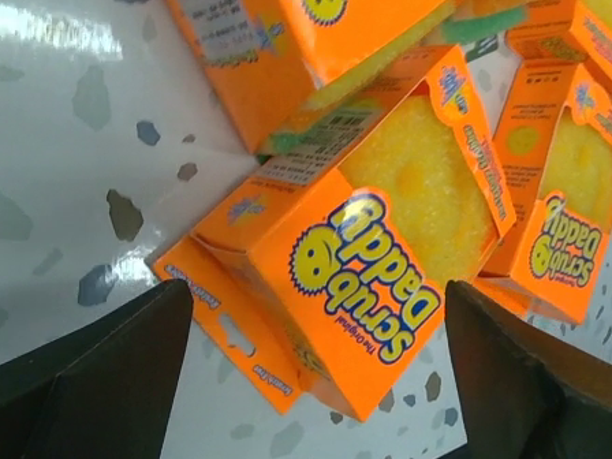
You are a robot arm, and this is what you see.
Can you tell how far the point at <262, 406> is from the camera? Reply in plain English. Roughly 24.4 cm.
how far the point at <262, 406> from the point at <44, 325>
Reply in plain English. Approximately 10.2 cm.
Work out how far the point at <478, 368> is from the camera's viewpoint. Reply in plain English. 11.3 cm or so.
What distance separates the point at <53, 40> from the camera? Reply in plain English. The camera is 17.1 cm from the point at <53, 40>.
So how far away from us is the point at <247, 59> in this picture? Reply in plain English. Depth: 16.7 cm.
I'm trying to tell which is farther from the camera, the point at <44, 325> or the point at <585, 26>. Reply in plain English. The point at <585, 26>, by depth.
Give the depth of the point at <71, 115> relative to the camera. Reply in plain English. I'd say 17.8 cm.
